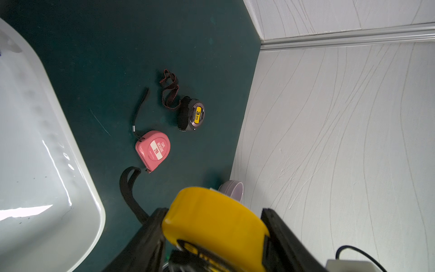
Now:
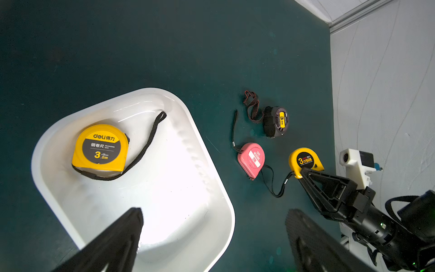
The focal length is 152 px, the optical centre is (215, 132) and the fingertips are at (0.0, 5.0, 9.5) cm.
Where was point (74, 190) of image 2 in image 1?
out of view
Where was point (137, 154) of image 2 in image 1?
out of view
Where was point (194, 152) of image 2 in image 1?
[53, 128]
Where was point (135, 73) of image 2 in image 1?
out of view
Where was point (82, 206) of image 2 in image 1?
out of view
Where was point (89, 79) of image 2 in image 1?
out of view
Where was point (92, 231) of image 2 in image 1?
out of view
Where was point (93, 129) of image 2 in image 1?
out of view
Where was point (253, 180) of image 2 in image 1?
[150, 172]
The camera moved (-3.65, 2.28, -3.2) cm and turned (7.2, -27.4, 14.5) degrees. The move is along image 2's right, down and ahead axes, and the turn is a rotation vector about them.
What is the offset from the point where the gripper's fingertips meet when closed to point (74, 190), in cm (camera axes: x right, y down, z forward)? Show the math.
In image 1: out of view, so can't triangulate
Estimated depth ≈ 18.0 cm
Right of the camera ≈ -16.7 cm
Down from the camera ≈ 6.5 cm
From the fingertips = (right, down, depth) − fingertips = (-16.7, 6.5, 18.0) − (0.0, 5.0, 9.5) = (-16.7, 1.5, 8.5) cm
Is that point where the fingertips would close? no
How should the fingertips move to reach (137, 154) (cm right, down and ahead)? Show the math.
In image 1: out of view, so can't triangulate
Estimated depth ≈ 23.2 cm
Right of the camera ≈ -11.9 cm
Down from the camera ≈ 3.1 cm
From the fingertips = (right, down, depth) − fingertips = (-11.9, 3.1, 23.2) − (0.0, 5.0, 9.5) = (-11.9, -1.9, 13.7) cm
Is that point where the fingertips would close? no
